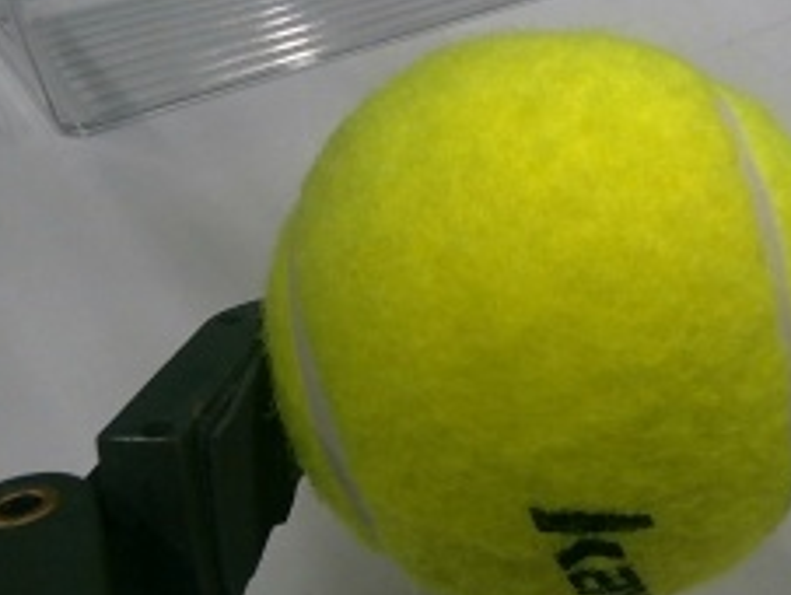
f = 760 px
Seen from the camera, the tennis ball at (561, 309) lies at a depth of 0.050 m.
In reality, the tennis ball at (561, 309) is 0.047 m wide.
